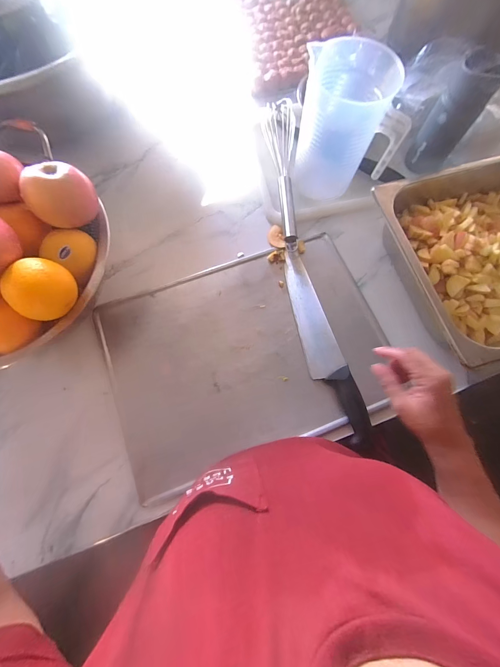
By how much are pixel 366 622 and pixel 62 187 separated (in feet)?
1.681

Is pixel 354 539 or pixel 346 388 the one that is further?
pixel 346 388

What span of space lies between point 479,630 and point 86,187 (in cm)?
56.4

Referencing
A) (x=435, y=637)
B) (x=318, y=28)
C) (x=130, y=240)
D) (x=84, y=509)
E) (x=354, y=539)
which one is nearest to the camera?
(x=435, y=637)

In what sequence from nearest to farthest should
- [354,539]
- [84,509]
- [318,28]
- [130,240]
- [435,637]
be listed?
[435,637] → [354,539] → [84,509] → [130,240] → [318,28]

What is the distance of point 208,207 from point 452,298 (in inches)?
18.24

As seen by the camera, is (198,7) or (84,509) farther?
(198,7)

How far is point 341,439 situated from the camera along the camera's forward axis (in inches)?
17.48

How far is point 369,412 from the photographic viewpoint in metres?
0.463

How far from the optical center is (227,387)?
476 millimetres

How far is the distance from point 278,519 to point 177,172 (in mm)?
620

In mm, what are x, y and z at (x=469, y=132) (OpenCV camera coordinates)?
(411, -379, 539)

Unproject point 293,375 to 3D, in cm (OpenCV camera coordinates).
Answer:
(7.3, 6.9, 48.3)

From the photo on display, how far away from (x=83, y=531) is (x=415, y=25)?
1.131 m

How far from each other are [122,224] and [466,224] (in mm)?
605

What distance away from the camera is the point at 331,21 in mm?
703

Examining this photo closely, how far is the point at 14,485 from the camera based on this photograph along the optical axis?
42.8cm

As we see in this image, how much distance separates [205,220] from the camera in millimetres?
566

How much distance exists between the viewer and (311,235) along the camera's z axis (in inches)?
22.24

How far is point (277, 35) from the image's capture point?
26.83 inches

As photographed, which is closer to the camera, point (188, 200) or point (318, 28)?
point (188, 200)

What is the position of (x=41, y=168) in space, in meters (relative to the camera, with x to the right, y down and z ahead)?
(-0.272, -0.217, 0.371)

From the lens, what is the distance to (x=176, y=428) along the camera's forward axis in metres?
0.461
